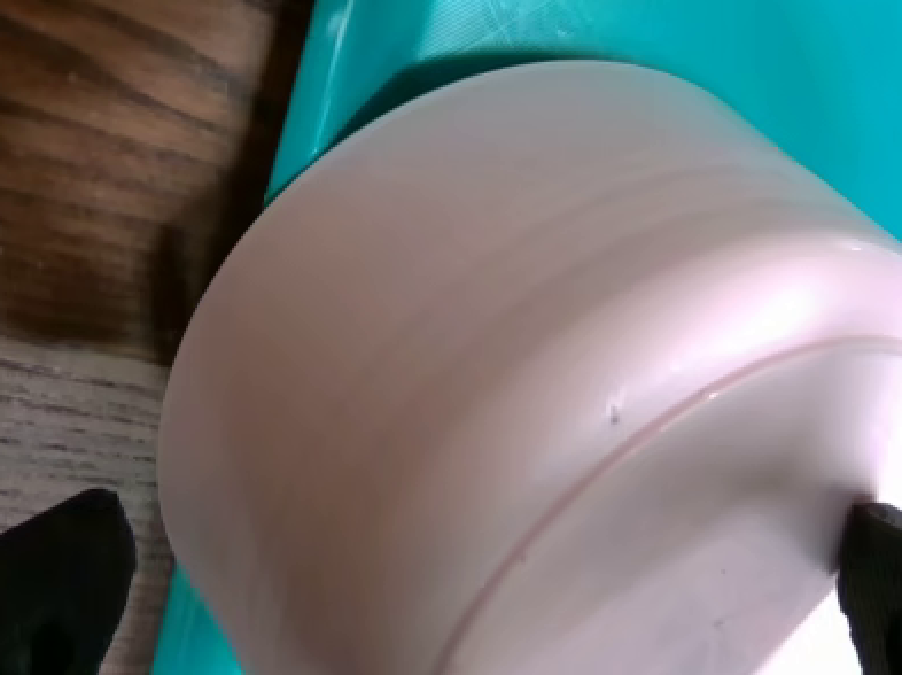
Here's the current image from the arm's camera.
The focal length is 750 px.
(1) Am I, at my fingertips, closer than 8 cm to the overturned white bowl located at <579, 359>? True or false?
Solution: true
